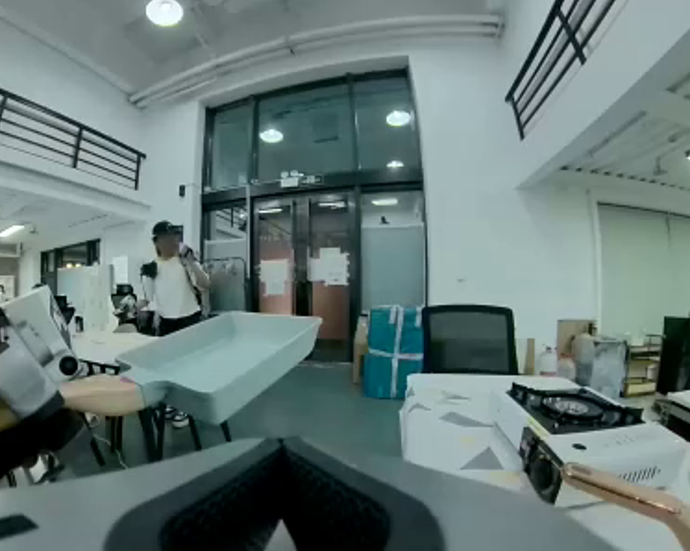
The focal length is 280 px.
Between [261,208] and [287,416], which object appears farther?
[261,208]

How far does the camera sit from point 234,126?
4.338 meters

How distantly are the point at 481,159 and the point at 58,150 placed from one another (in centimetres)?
567.1

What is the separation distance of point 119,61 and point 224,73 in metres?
1.857

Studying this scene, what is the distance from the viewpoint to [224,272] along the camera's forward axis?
3.905 m

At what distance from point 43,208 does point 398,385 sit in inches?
210.40

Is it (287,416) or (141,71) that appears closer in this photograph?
(287,416)

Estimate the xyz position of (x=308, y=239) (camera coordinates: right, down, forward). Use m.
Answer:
(-0.519, -0.523, 3.987)

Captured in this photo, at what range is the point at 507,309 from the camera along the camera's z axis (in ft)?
4.581

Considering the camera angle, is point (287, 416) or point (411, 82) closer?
point (287, 416)

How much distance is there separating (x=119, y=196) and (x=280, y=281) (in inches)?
116.34

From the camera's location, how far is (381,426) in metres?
2.106

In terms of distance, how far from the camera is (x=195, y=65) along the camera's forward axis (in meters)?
3.827

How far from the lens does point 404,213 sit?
3.927 metres

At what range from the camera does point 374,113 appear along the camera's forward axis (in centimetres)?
400.0

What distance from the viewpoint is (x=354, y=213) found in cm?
392.1

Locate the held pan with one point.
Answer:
(221,354)

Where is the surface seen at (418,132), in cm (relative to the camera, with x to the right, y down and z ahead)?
(108.2, -199.8, 380.1)
